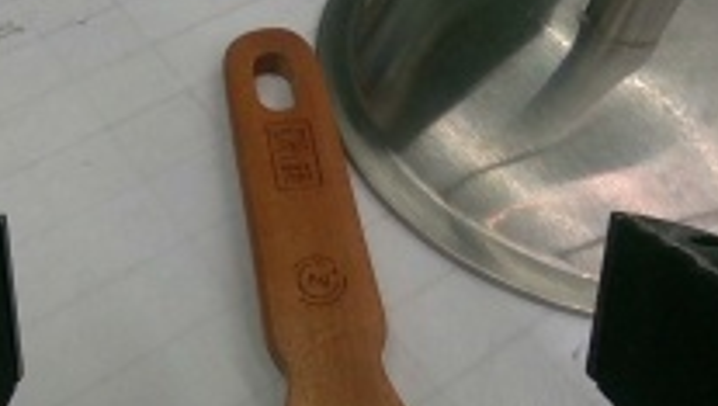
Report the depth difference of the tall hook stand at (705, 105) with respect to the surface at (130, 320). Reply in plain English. Relative to the camera, the tall hook stand at (705, 105) is deeper than the surface at (130, 320) by 52 millimetres.
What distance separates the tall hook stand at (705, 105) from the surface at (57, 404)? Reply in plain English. distance from the tall hook stand at (705, 105) to the surface at (57, 404) is roughly 171 millimetres
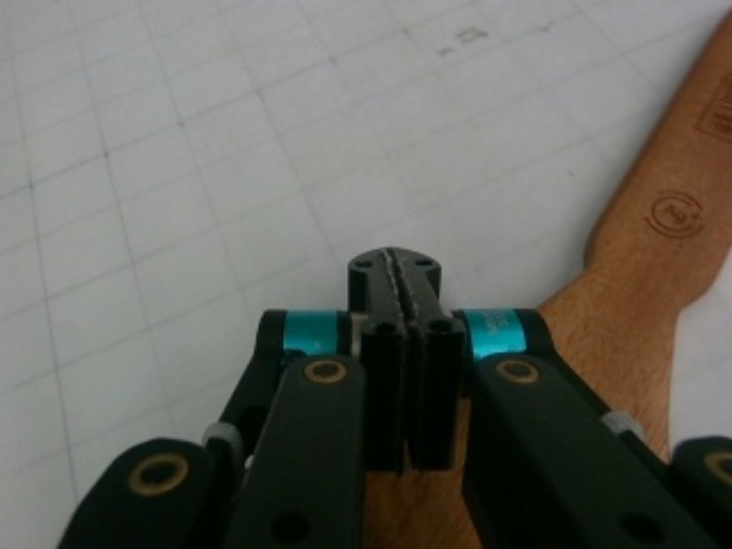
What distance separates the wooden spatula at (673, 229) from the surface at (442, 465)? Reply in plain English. distance from the wooden spatula at (673, 229) to the surface at (442, 465) is roughly 77 millimetres
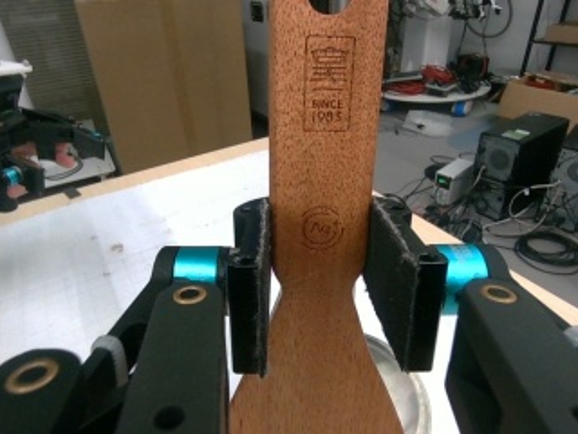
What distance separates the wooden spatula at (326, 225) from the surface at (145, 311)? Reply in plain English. distance from the wooden spatula at (326, 225) to the surface at (145, 311) is roughly 42 millimetres
